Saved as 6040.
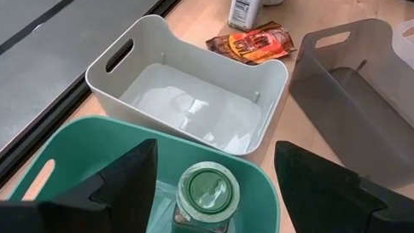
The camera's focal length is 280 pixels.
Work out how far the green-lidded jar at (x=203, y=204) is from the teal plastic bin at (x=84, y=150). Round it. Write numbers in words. fifteen centimetres
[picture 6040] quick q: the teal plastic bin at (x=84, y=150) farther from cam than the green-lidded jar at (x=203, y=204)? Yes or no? yes
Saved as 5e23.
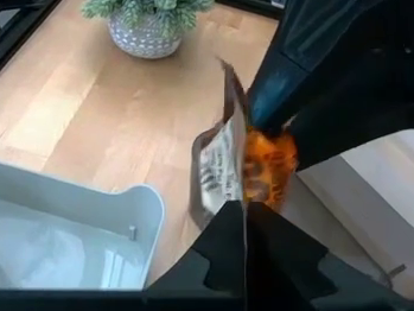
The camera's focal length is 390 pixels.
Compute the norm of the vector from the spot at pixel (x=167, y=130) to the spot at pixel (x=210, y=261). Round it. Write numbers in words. thirty-five centimetres
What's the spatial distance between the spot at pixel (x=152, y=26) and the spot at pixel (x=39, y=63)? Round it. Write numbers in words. fourteen centimetres
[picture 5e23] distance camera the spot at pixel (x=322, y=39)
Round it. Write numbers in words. thirteen centimetres
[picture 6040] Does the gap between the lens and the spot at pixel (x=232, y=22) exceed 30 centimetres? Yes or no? yes
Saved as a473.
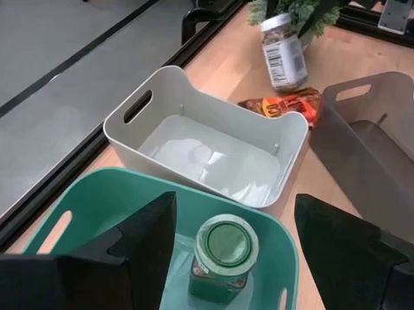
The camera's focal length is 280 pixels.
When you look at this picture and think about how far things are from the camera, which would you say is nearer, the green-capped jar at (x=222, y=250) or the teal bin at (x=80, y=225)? the green-capped jar
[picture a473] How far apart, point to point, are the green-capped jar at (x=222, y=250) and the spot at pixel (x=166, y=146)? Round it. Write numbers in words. twenty-two centimetres
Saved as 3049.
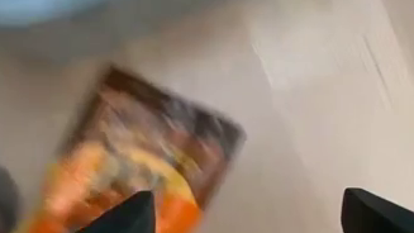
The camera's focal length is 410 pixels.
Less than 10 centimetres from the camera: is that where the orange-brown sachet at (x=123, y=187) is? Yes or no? no
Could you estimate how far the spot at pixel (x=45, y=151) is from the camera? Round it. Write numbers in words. twenty-one centimetres
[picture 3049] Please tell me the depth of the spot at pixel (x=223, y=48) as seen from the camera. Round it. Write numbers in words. twenty-one centimetres
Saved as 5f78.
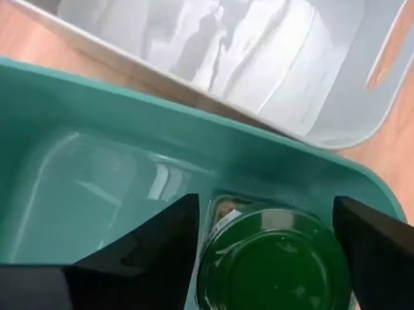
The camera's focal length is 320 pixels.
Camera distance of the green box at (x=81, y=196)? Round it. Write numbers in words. twenty centimetres
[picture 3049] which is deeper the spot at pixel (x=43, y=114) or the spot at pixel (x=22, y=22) the spot at pixel (x=43, y=114)
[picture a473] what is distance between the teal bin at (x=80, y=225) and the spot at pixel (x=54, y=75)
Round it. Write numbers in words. one hundred seventy-nine centimetres
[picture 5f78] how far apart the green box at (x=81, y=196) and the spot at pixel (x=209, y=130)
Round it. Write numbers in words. eleven centimetres
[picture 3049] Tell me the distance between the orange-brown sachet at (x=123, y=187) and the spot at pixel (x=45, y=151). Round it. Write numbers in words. five centimetres
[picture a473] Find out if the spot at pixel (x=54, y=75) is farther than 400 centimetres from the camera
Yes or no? no
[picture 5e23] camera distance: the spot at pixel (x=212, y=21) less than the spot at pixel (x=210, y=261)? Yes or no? no
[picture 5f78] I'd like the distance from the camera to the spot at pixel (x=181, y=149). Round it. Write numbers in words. eighteen centimetres
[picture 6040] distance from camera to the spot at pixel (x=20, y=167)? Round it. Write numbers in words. thirty centimetres
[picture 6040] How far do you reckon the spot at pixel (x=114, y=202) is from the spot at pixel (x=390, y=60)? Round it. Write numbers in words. forty-three centimetres
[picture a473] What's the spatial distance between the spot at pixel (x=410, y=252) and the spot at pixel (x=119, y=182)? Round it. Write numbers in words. twenty-five centimetres
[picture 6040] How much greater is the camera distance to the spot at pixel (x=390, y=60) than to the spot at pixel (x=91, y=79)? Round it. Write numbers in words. ten centimetres
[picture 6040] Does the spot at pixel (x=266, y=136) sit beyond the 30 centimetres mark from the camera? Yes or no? yes
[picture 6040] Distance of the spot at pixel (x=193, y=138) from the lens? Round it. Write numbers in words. twenty-five centimetres
